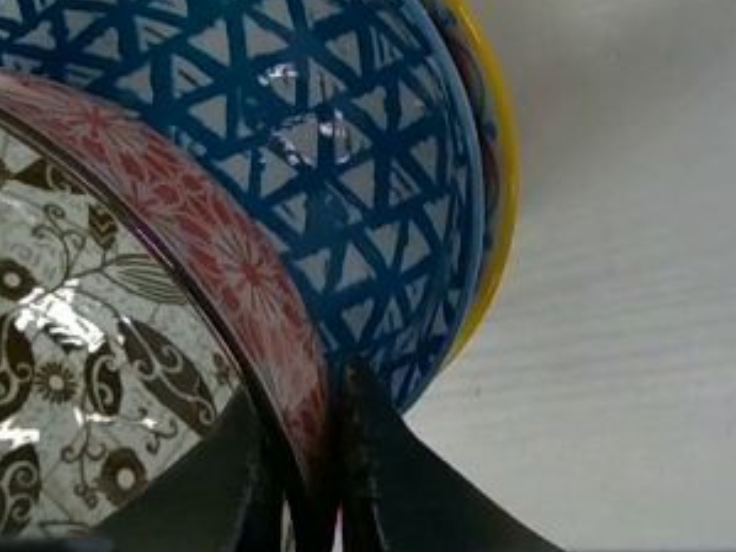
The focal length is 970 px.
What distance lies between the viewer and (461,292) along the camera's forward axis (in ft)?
0.546

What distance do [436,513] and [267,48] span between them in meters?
0.137

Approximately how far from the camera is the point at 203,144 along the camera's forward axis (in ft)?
0.683

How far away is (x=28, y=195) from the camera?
169mm

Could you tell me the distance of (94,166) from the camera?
11.4 cm

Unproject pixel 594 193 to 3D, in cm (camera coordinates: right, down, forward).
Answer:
(5.2, -1.9, 22.6)

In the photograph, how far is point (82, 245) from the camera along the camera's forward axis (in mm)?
172

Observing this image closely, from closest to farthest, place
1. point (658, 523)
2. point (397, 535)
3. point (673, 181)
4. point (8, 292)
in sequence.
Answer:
1. point (397, 535)
2. point (8, 292)
3. point (673, 181)
4. point (658, 523)

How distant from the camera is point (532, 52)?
21.9 cm

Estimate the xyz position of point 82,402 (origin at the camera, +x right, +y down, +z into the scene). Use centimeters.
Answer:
(-5.4, 2.4, 18.1)

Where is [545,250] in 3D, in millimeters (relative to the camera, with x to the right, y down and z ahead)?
(42, -6, 235)

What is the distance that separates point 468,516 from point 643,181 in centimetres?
15.1

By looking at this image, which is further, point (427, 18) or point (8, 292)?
point (8, 292)

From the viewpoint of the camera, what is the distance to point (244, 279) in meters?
0.122

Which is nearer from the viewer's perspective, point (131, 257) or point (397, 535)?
point (397, 535)

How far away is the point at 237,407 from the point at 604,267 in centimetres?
13.5

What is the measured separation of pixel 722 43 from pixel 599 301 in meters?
0.066

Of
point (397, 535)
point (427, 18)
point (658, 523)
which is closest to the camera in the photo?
point (397, 535)

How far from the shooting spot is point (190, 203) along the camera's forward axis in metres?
0.121

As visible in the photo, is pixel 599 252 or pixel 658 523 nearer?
pixel 599 252

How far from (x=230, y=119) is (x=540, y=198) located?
76 mm

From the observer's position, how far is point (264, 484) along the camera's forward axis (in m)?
0.104
